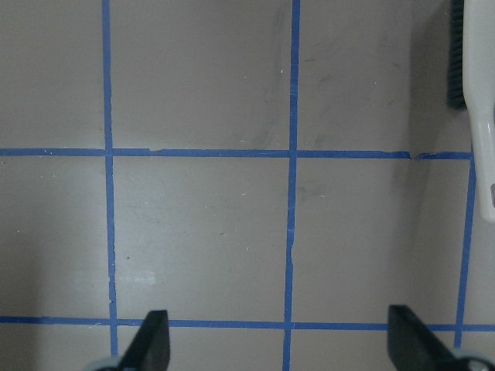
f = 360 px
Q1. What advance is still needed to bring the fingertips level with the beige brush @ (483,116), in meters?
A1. 0.266 m

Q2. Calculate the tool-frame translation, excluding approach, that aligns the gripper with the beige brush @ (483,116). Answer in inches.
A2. 10.1 in right, 4.4 in up

